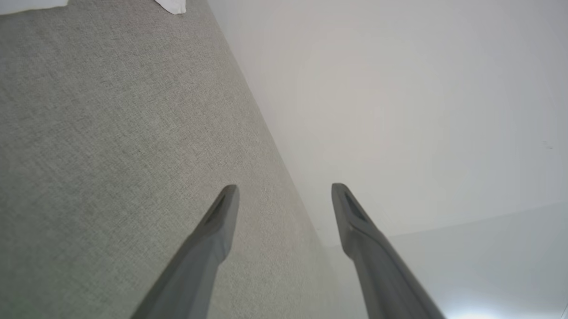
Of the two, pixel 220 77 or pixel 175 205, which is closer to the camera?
pixel 175 205

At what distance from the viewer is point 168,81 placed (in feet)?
0.64

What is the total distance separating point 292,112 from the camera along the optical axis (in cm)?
56.7

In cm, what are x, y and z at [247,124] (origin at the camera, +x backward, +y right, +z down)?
(-30.5, -4.7, -4.7)

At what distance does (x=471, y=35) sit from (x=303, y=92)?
1.144 ft

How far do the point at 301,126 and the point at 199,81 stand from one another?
0.38 metres

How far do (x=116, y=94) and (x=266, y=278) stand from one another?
0.690ft

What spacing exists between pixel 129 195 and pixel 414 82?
0.54 m

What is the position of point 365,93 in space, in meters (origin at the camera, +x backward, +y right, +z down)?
(-0.511, 0.186, -0.150)

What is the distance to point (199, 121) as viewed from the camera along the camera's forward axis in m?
0.22

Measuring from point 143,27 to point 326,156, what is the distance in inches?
20.01

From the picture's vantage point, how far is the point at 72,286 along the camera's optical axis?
0.11 metres

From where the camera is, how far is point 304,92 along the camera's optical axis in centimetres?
53.2

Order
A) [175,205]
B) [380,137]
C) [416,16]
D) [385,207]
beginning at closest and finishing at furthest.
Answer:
[175,205]
[416,16]
[380,137]
[385,207]

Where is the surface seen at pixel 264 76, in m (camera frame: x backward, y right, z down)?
(-0.524, -0.043, -0.193)

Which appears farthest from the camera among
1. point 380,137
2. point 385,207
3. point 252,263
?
point 385,207

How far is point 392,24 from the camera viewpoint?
423 mm

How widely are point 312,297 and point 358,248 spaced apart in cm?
29.6

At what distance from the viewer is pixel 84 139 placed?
5.03 inches

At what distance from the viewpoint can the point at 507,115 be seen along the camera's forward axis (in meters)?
0.48

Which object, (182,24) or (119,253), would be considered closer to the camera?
(119,253)

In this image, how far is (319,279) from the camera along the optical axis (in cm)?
35.6

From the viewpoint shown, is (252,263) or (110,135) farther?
(252,263)
